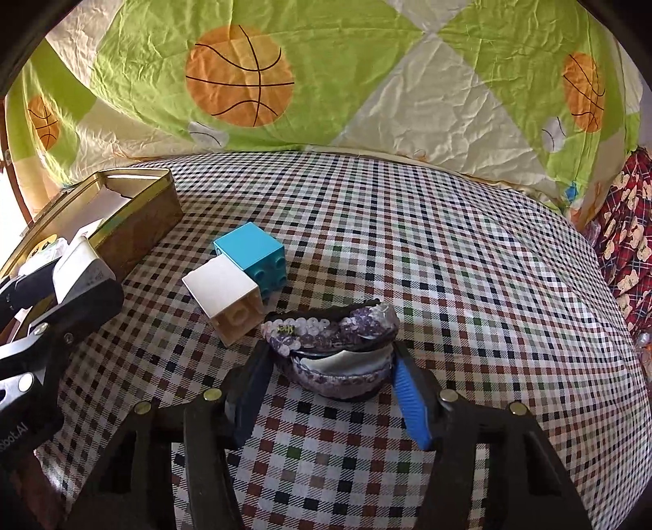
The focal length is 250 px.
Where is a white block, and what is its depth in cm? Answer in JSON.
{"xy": [224, 298], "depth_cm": 11.9}
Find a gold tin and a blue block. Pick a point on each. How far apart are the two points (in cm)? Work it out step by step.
Gold tin: at (135, 212), depth ≈ 15.2 cm
Blue block: at (253, 253), depth ≈ 14.3 cm
Gap in the image plane ≈ 11.9 cm
Depth gap = 15.2 − 14.3 = 0.9 cm
Distance = √(gap in the image plane² + depth gap²) = √(11.9² + 0.9²) = 11.9 cm
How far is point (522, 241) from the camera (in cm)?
23.1
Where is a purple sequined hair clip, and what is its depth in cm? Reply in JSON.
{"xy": [332, 338], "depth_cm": 11.1}
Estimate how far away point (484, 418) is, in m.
0.06
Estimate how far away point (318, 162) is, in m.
0.31
